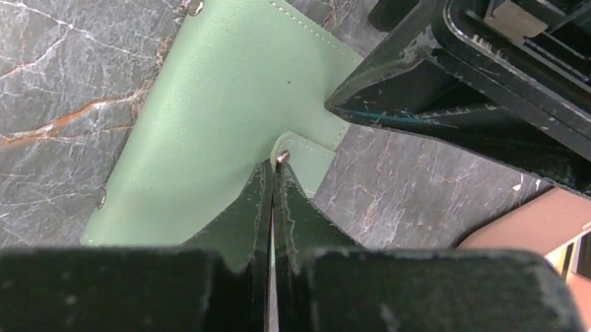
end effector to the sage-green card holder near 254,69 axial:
0.031 meters.
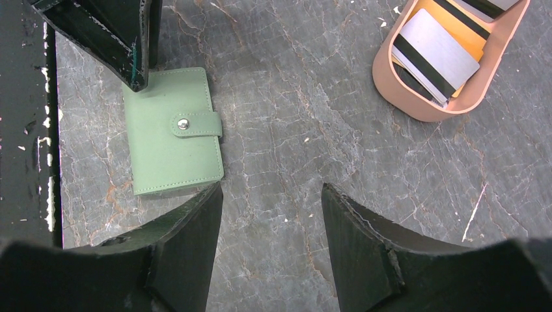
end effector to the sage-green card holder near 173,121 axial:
0.094 meters.
